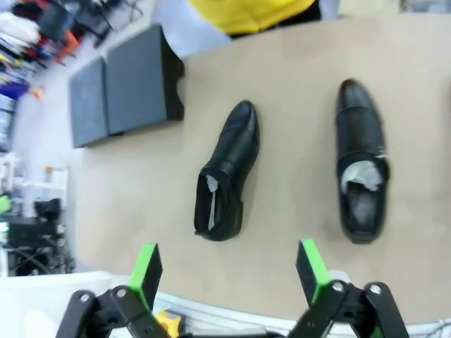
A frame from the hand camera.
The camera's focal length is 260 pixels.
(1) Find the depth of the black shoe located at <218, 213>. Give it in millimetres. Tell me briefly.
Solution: The depth of the black shoe located at <218, 213> is 444 millimetres.
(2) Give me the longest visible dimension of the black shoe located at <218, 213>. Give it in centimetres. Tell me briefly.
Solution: End to end, the black shoe located at <218, 213> spans about 26.8 centimetres.
